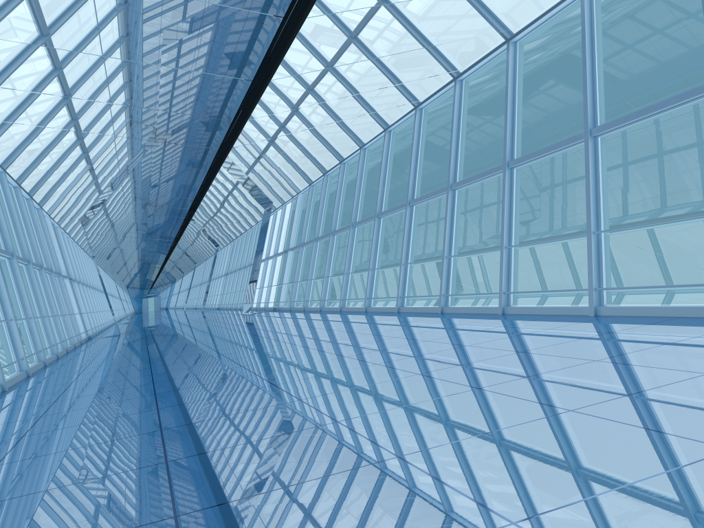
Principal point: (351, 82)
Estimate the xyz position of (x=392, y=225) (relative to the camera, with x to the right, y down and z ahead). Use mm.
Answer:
(2373, 8269, 33765)

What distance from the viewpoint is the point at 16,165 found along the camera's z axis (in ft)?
45.0

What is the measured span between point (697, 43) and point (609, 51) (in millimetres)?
8878

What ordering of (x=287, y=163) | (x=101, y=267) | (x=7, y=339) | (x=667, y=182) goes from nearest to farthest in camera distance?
(x=287, y=163) < (x=7, y=339) < (x=101, y=267) < (x=667, y=182)

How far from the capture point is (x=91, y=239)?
93.2ft

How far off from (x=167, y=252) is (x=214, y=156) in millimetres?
23753

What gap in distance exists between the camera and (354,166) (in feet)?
123

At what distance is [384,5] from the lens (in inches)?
267

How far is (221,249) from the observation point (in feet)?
136

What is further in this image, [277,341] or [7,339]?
[7,339]

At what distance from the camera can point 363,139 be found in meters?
16.2

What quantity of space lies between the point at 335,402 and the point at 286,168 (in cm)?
1250

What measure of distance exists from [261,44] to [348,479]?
197 inches

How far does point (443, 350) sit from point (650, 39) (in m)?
54.8

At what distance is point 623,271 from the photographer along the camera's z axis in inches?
1743

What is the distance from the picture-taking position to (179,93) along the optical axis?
28.3ft

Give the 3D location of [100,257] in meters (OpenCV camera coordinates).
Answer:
(-16.74, 11.62, 38.68)

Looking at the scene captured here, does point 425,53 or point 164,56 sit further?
point 425,53

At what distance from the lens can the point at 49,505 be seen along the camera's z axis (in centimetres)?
278

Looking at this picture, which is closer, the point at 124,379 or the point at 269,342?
the point at 124,379

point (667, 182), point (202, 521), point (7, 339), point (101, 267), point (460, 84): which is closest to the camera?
point (202, 521)

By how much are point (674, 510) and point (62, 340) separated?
16.8m

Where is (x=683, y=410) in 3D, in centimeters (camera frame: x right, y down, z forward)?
(161, 159, 283)
